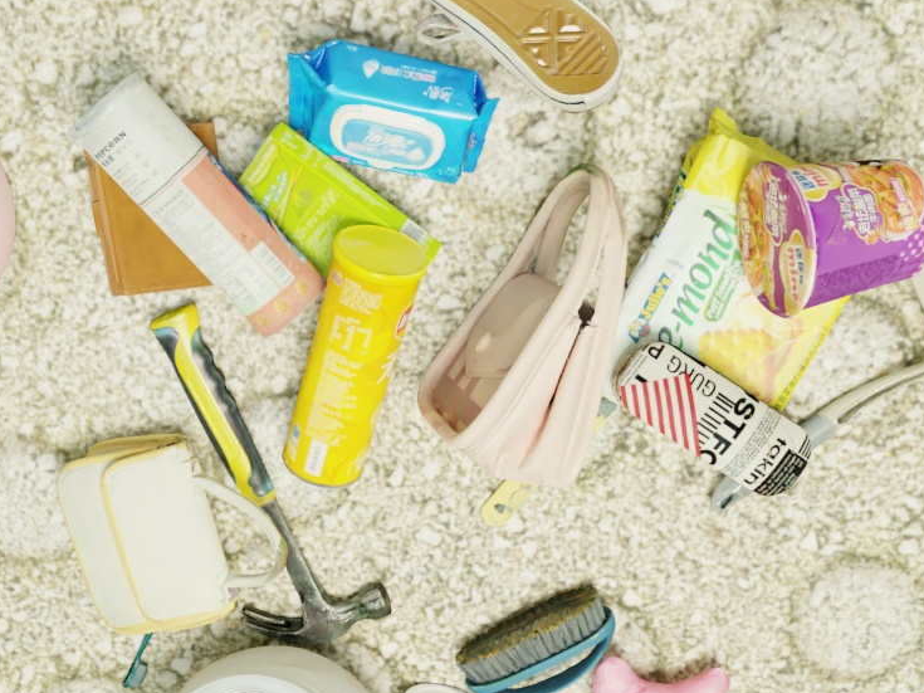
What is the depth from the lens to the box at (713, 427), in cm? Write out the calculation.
Opposite edges: (624, 363), (800, 475)
Physical size across the line of sight ≈ 15.7 cm
Size in the image = sqrt((800 - 624)^2 + (475 - 363)^2) = 209 px
Focal length ≈ 1150 px
Depth = focal length * physical size / size in the image = 1150 * 15.7 / 209 = 86.4 cm
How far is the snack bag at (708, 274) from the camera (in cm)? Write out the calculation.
Opposite edges: (731, 118), (618, 364)
Physical size across the line of sight ≈ 21.2 cm
Size in the image = sqrt((731 - 618)^2 + (364 - 118)^2) = 271 px
Depth = focal length * physical size / size in the image = 1150 * 21.2 / 271 = 90.0 cm
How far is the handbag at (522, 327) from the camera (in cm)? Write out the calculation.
Opposite edges: (614, 186), (440, 436)
Physical size across the line of sight ≈ 22.8 cm
Size in the image = sqrt((614 - 440)^2 + (436 - 186)^2) = 305 px
Depth = focal length * physical size / size in the image = 1150 * 22.8 / 305 = 86.0 cm
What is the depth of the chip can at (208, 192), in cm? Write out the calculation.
Opposite edges: (100, 99), (298, 316)
Physical size across the line of sight ≈ 22.3 cm
Size in the image = sqrt((298 - 100)^2 + (316 - 99)^2) = 294 px
Depth = focal length * physical size / size in the image = 1150 * 22.3 / 294 = 87.2 cm
